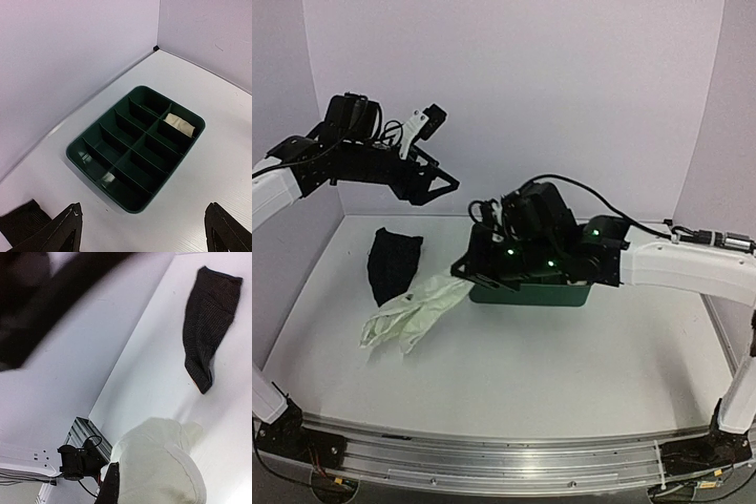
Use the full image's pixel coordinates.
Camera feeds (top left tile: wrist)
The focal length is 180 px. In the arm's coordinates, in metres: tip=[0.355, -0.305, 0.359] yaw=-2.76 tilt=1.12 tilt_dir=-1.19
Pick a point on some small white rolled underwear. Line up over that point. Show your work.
Small white rolled underwear: at (181, 124)
Spot straight below the gripper: (142, 237)
Error right in the picture ~ 0.105 m
Error up in the picture ~ 0.292 m
Picture right, in the arm's axes = (cos(yaw), sin(yaw)) = (cos(-2.76), sin(-2.76)) = (-0.928, -0.372)
Picture up, in the arm's axes = (-sin(yaw), cos(yaw)) = (0.372, -0.928)
Move = error right * picture right + error up * picture up = 0.105 * (-0.928, -0.372) + 0.292 * (0.372, -0.928) = (0.011, -0.310) m
Goal = tip + move = (0.355, -0.305) + (0.011, -0.310) = (0.366, -0.615) m
Distance to move = sqrt(0.011**2 + (-0.310)**2) = 0.310 m
Already lined up (within 0.02 m)? 0.310 >= 0.02, so no
